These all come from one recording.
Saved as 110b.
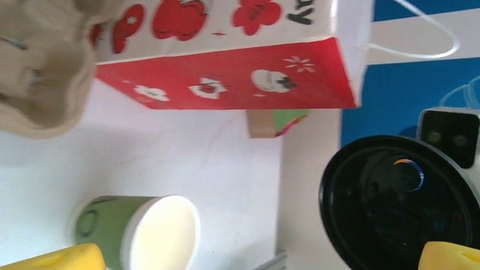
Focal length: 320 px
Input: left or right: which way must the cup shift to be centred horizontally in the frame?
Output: right
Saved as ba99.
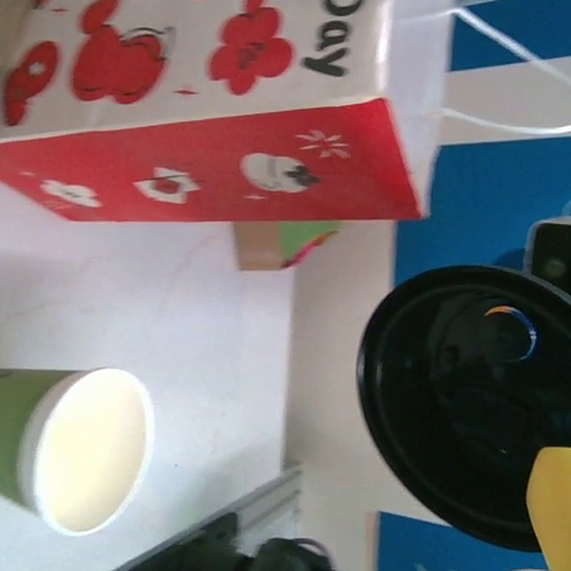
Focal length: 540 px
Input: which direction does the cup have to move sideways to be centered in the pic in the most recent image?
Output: right
